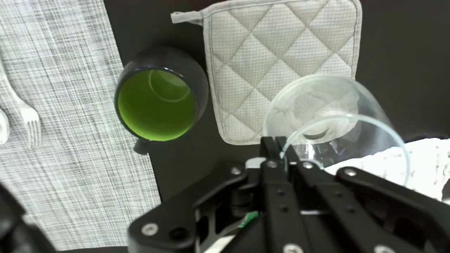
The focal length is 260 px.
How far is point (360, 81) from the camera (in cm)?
37.5
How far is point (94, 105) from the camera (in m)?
0.38
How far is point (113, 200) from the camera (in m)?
0.46
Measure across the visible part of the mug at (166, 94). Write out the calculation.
Actual span ≈ 9.8 cm
Endpoints: (116, 87), (207, 101)
Span in the image = √((207 − 116)² + (101 − 87)²) = 92 px
